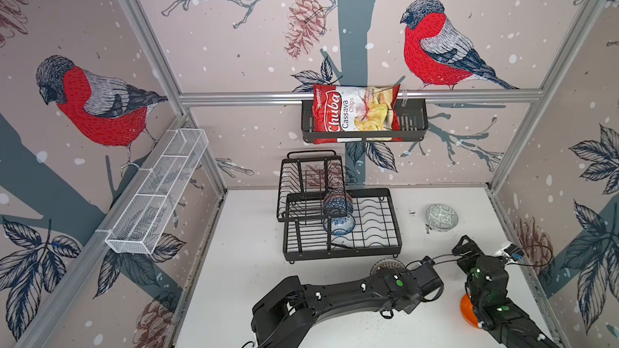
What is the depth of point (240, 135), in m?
1.101
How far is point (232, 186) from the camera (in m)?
1.277
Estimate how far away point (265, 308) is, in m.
0.502
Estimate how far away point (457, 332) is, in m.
0.857
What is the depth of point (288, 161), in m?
0.997
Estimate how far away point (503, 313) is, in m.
0.610
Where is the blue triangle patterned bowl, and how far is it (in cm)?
(338, 202), 112.5 cm
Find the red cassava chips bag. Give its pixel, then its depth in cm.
(341, 113), 91.3 cm
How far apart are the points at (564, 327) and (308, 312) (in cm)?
88.5
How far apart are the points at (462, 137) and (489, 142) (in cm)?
10.9
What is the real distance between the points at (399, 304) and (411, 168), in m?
0.775
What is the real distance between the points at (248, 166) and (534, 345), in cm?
111.7
